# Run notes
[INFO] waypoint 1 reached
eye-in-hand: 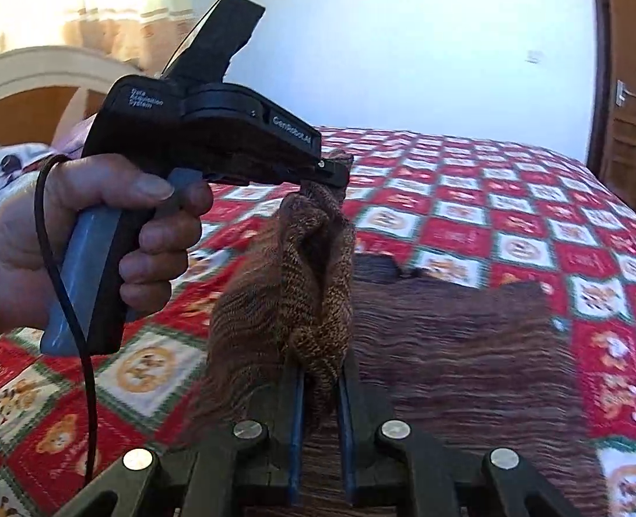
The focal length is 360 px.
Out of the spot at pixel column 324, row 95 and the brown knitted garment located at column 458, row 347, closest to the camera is the brown knitted garment located at column 458, row 347.
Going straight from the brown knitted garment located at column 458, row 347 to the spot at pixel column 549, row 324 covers 9cm.
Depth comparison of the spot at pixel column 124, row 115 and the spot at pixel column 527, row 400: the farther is the spot at pixel column 527, row 400.
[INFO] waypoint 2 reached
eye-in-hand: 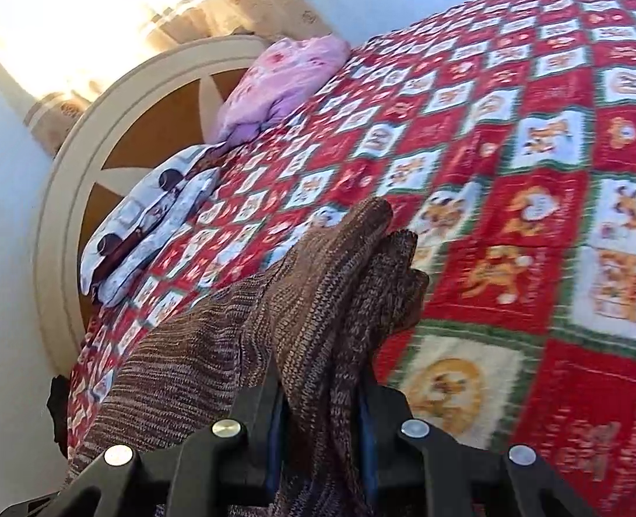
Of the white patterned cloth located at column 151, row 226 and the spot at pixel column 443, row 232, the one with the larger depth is the white patterned cloth located at column 151, row 226.
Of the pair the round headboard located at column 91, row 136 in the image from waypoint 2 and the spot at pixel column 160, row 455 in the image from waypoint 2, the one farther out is the round headboard located at column 91, row 136 in the image from waypoint 2.
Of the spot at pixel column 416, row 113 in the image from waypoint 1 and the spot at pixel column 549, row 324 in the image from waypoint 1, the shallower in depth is the spot at pixel column 549, row 324 in the image from waypoint 1.
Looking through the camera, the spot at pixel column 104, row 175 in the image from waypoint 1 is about 13cm away.
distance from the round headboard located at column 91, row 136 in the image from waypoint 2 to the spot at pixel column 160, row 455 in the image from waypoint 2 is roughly 138cm
